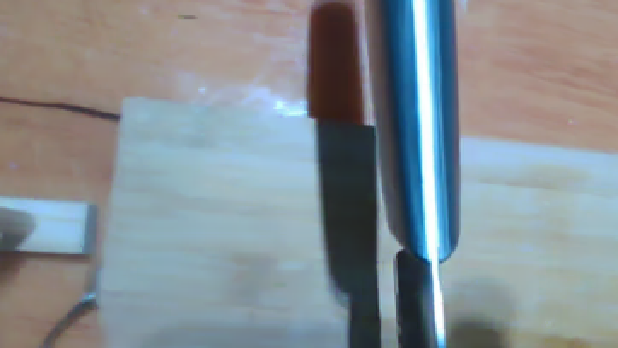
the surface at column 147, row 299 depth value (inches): 11.1
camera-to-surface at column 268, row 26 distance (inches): 12.6
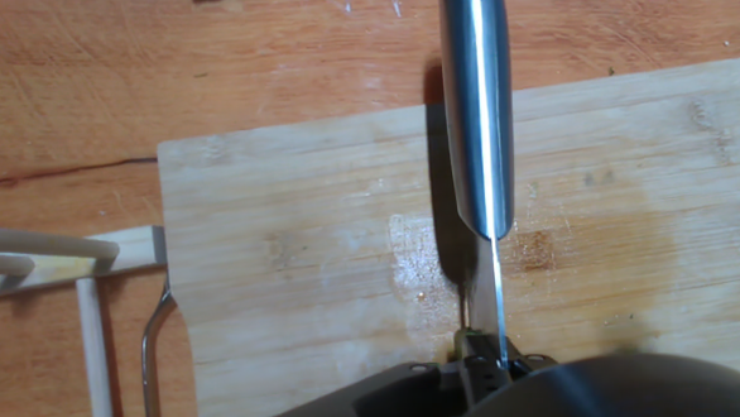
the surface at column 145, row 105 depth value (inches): 12.4
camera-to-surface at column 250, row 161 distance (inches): 11.4
